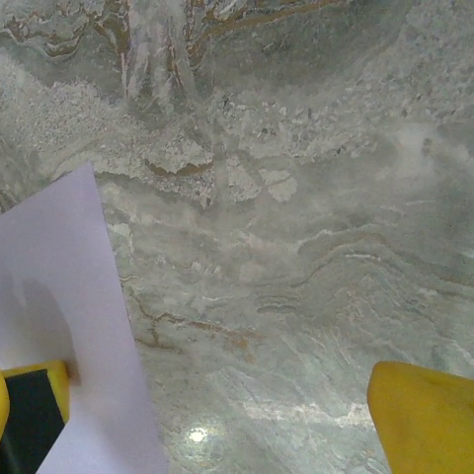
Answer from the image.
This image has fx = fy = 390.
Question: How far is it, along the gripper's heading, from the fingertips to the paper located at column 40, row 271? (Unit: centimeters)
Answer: 15.8 cm

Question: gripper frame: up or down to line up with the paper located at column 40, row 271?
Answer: down

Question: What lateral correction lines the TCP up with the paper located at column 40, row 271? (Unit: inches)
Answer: 3.8 in to the left

